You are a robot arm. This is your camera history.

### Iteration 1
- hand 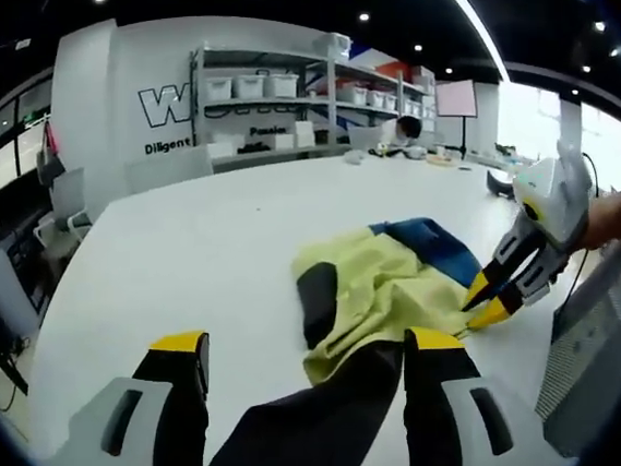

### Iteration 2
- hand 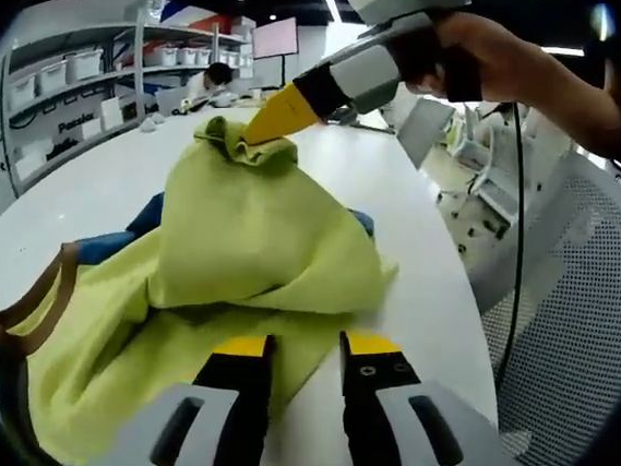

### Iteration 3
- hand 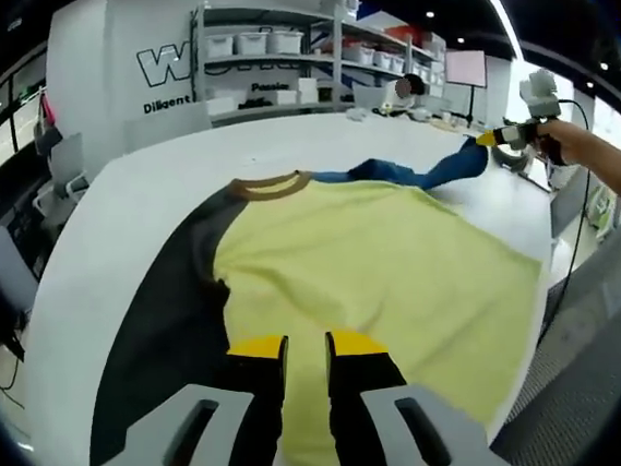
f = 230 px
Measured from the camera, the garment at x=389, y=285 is 8 in away.
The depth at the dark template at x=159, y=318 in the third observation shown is 7 in.
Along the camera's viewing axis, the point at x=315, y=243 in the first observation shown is 14 in out.
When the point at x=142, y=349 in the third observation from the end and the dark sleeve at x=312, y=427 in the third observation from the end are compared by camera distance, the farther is the point at x=142, y=349 in the third observation from the end.
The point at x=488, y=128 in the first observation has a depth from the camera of 135 in.
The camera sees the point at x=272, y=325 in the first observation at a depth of 9 in.
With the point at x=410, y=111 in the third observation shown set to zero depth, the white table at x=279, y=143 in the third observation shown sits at -24 in.
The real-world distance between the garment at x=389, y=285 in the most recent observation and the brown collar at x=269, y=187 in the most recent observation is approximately 10 in.
